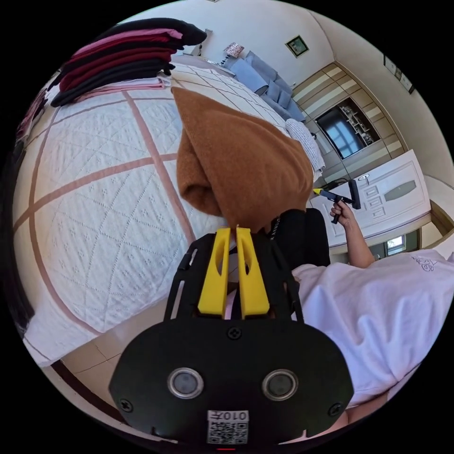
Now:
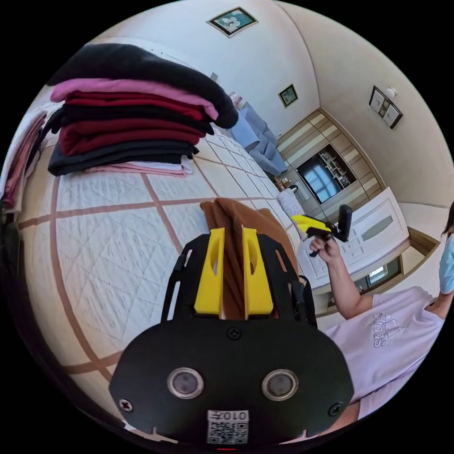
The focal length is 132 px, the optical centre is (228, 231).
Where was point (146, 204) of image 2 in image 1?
[120, 101]
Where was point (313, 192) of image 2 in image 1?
[335, 145]
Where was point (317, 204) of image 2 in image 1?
[338, 159]
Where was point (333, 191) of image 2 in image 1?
[355, 148]
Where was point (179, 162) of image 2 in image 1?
[156, 76]
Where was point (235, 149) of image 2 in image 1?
[235, 84]
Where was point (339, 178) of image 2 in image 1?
[362, 135]
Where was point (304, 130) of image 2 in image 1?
[321, 81]
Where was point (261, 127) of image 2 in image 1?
[271, 75]
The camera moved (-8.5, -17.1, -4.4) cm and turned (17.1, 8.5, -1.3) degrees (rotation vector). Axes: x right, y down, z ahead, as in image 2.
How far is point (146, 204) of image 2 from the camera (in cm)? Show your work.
Match in image 1: (120, 101)
Lens distortion: too large to triangulate
Depth ≈ 20.4 cm
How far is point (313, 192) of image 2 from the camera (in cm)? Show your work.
Match in image 1: (335, 145)
Lens distortion: too large to triangulate
Depth ≈ 312.1 cm
